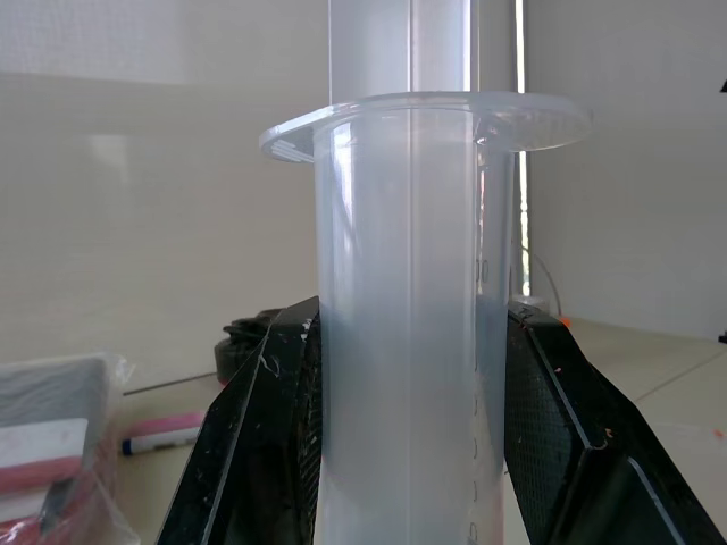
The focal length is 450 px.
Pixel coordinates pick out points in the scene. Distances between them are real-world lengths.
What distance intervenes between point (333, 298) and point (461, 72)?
46mm

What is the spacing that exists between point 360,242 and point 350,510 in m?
0.052

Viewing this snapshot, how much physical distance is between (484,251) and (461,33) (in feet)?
0.127

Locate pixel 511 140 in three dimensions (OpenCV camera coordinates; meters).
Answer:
(0.026, -0.024, 0.080)

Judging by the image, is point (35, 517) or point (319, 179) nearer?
point (319, 179)

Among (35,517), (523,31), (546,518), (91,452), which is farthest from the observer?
(523,31)

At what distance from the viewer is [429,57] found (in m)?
0.078

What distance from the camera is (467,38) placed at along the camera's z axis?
3.08 inches

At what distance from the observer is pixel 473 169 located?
0.242 feet

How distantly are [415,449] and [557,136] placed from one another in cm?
6.4

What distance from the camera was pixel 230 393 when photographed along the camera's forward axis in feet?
0.220

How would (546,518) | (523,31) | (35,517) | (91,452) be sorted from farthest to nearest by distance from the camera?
(523,31), (91,452), (35,517), (546,518)

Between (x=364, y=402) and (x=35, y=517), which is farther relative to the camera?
(x=35, y=517)

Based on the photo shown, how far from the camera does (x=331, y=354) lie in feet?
0.276

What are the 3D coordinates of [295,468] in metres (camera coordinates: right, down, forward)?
(-0.010, 0.027, 0.061)

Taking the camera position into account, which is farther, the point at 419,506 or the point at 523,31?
the point at 523,31

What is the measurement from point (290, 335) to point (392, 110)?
0.042 meters

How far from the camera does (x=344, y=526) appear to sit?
3.43 inches

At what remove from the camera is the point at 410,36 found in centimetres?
7.8

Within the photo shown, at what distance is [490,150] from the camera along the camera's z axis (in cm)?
7.5

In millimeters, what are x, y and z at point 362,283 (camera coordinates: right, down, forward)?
(0, 2, 79)

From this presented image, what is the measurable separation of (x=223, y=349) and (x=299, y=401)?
1.522 ft

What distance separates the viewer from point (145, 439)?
14.46 inches
